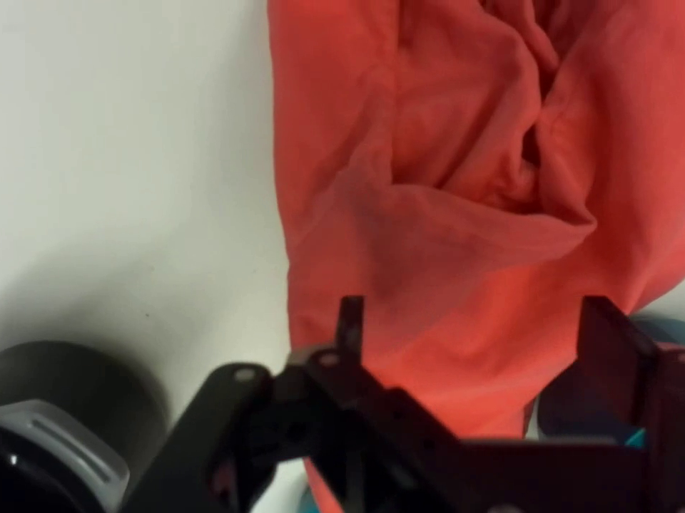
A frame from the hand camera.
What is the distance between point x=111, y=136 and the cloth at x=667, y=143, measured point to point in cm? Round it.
23 cm

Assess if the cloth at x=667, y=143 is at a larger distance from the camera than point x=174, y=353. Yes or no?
No

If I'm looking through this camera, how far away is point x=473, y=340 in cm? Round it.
20 cm

